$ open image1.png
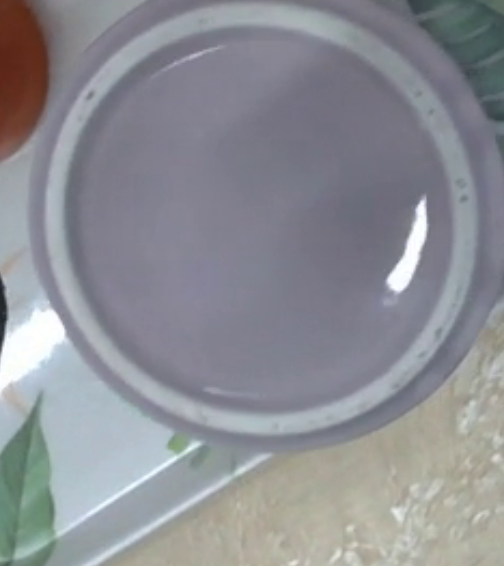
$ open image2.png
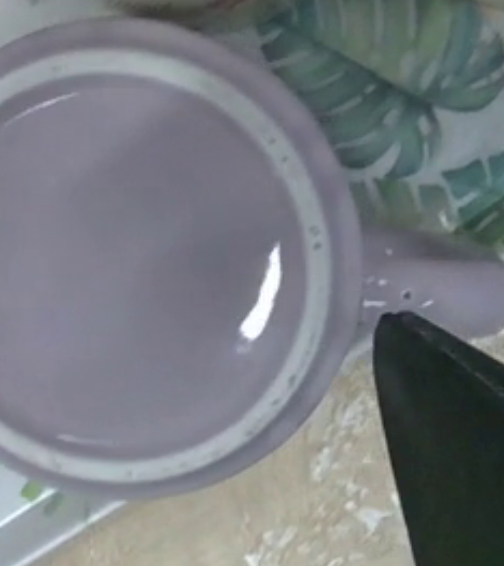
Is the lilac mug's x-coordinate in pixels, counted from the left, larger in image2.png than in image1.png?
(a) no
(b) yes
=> a
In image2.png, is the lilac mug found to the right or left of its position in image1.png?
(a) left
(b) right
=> a
